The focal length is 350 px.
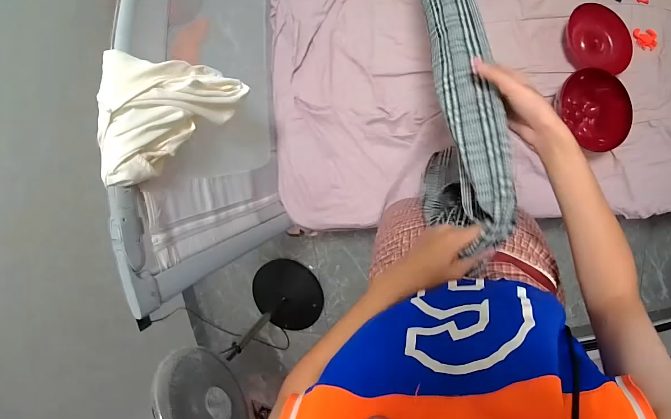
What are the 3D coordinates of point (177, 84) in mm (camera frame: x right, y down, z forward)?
(-255, -193, 485)

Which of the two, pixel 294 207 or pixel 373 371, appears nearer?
pixel 373 371

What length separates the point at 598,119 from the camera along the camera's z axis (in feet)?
2.241

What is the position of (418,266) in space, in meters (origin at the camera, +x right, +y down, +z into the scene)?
(0.090, 0.063, 0.373)

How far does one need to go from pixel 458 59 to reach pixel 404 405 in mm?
405

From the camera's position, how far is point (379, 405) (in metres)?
0.229

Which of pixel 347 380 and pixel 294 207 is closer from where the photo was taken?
pixel 347 380

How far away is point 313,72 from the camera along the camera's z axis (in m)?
0.907

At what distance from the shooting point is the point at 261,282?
5.463 ft

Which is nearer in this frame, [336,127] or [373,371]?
[373,371]

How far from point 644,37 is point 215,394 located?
1591 millimetres

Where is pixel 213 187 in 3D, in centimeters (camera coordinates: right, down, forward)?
(-25.0, -4.5, 68.0)

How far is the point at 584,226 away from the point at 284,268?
138.1 centimetres

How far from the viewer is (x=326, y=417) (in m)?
0.228

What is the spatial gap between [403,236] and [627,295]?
0.394 m

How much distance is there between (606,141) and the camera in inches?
27.00

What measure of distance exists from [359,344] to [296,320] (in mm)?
1327

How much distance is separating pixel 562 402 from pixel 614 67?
0.930m

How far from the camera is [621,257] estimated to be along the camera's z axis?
293 millimetres

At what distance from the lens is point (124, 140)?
0.425 meters

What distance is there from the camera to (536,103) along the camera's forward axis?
1.086 ft
